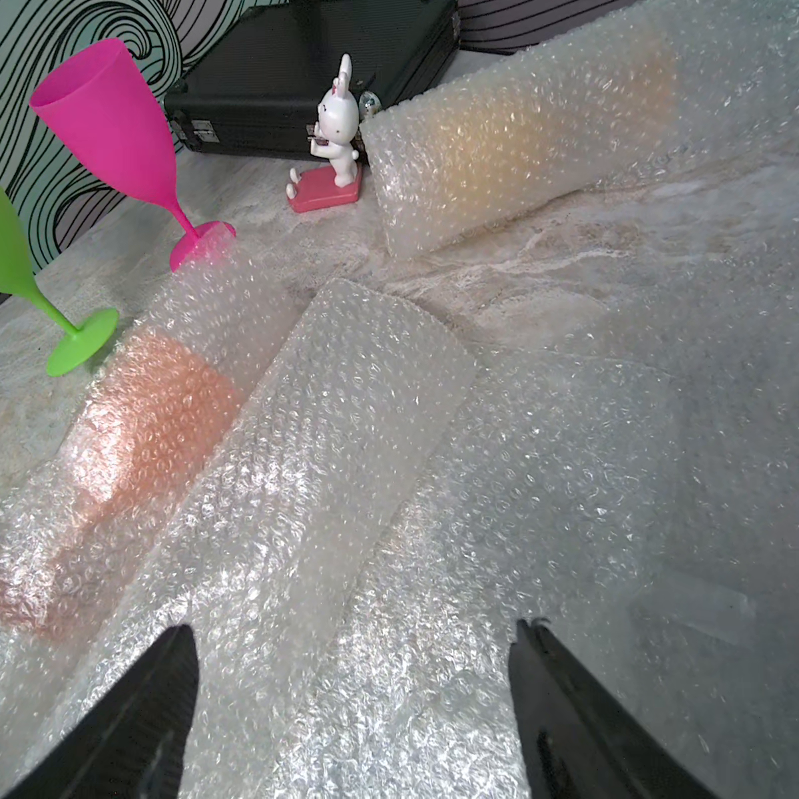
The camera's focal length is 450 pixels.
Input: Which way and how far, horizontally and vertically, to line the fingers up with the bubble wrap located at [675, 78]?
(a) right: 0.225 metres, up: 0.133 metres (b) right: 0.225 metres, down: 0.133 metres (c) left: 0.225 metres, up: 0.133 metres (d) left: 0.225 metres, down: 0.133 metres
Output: (a) right: 0.225 metres, up: 0.133 metres
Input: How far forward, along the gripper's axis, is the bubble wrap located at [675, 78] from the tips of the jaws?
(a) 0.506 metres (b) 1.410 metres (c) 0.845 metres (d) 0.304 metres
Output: (d) 0.304 metres
